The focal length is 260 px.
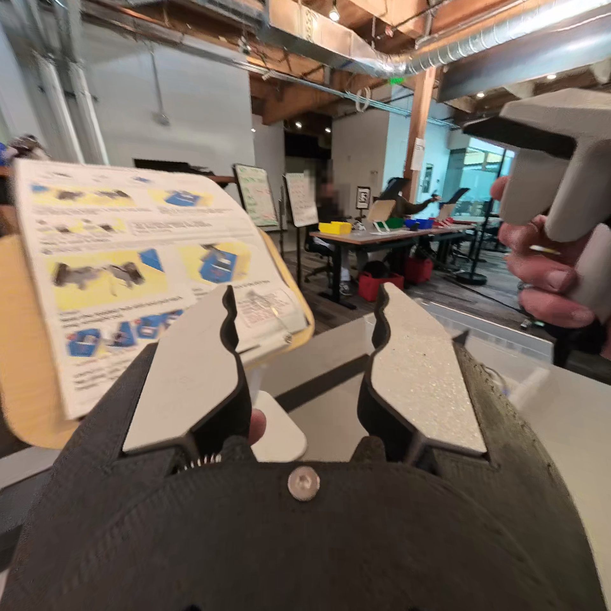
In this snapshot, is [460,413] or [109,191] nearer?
[460,413]

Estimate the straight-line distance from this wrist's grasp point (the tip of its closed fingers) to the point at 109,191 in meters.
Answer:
0.407

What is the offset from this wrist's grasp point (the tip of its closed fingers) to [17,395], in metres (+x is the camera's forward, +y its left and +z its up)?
(0.079, 0.249, -0.088)

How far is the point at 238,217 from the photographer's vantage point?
0.441 m

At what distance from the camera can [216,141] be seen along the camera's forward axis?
401.6cm

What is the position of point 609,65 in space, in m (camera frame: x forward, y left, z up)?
(4.532, -5.375, 4.239)

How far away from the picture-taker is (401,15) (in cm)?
314.2

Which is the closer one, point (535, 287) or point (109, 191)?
point (535, 287)

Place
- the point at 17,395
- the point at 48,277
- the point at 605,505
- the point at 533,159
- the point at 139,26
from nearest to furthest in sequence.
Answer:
1. the point at 533,159
2. the point at 17,395
3. the point at 48,277
4. the point at 605,505
5. the point at 139,26

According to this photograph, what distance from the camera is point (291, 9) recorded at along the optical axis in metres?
2.584

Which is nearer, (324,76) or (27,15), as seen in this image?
(27,15)

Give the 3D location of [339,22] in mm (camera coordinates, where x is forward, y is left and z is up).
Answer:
(3687, -488, 4067)

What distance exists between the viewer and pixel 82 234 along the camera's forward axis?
305 mm

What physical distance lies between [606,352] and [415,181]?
484.9cm

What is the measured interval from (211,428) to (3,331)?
305mm

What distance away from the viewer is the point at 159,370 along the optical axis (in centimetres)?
7.7

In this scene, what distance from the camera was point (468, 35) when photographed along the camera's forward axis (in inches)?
114.11

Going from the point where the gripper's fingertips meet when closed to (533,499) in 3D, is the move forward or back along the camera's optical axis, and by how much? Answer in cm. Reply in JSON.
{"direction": "back", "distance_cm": 9.3}

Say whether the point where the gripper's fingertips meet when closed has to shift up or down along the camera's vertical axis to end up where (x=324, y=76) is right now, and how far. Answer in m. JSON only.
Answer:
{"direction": "up", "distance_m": 4.250}

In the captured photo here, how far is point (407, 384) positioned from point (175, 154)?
184.89 inches

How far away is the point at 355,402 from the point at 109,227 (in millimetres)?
472

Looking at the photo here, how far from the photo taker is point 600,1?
7.318 ft

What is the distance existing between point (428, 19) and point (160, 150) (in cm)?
398.0

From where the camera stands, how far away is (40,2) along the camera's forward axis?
6.797 feet

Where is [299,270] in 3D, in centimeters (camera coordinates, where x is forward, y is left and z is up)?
(187.1, 4.5, 25.2)

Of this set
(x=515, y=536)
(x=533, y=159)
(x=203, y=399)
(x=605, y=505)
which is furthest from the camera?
(x=605, y=505)

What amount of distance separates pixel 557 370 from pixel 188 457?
77.9 centimetres
